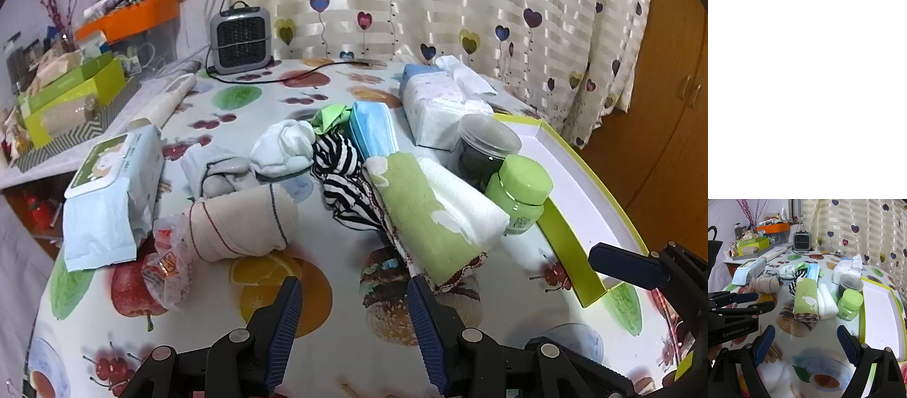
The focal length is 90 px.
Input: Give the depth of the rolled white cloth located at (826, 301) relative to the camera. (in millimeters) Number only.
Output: 220
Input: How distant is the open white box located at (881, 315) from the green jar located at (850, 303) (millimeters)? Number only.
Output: 149
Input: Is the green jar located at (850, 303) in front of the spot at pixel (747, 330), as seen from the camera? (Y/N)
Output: N
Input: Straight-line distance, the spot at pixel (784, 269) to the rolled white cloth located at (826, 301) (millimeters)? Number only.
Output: 176
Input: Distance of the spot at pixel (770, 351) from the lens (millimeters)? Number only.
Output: 156
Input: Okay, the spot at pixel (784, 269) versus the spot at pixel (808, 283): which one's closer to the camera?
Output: spot at pixel (808, 283)
